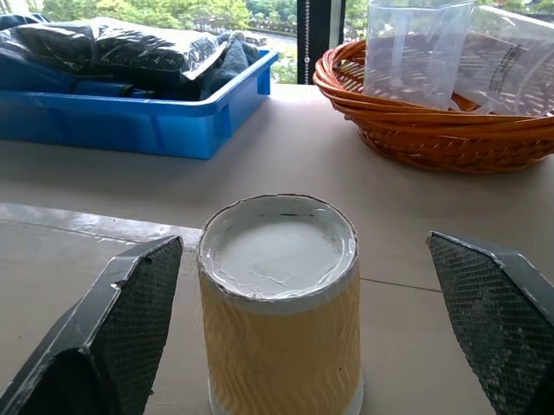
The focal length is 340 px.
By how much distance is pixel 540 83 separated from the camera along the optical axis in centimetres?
25.6

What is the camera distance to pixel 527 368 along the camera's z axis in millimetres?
62

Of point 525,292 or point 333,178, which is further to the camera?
point 333,178

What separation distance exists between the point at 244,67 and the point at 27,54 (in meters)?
0.208

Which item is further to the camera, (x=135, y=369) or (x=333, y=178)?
(x=333, y=178)

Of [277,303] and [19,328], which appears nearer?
[277,303]

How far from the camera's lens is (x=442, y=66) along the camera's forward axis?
0.887ft

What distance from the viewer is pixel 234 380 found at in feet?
0.341

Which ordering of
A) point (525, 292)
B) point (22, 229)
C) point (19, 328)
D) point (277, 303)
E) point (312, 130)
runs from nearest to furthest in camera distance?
point (525, 292), point (277, 303), point (19, 328), point (22, 229), point (312, 130)

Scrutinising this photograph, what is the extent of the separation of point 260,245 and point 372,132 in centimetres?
22.4

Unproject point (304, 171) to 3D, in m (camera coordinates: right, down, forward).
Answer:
(0.027, -0.032, 0.298)

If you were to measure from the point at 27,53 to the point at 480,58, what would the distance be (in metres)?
0.404

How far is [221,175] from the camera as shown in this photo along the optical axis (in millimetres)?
306

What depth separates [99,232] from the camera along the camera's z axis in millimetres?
248

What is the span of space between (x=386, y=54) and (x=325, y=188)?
4.97 inches

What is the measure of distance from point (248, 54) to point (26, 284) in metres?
0.307

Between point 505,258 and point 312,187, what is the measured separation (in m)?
0.206

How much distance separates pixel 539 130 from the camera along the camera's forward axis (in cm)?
21.8

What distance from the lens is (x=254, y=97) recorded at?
407 millimetres

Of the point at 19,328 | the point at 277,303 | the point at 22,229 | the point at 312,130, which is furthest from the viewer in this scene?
the point at 312,130

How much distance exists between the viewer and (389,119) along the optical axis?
25.7 centimetres

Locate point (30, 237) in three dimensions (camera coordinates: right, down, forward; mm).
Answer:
(-177, 21, 248)

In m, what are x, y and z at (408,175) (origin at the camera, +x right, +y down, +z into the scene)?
(0.108, -0.026, 0.274)
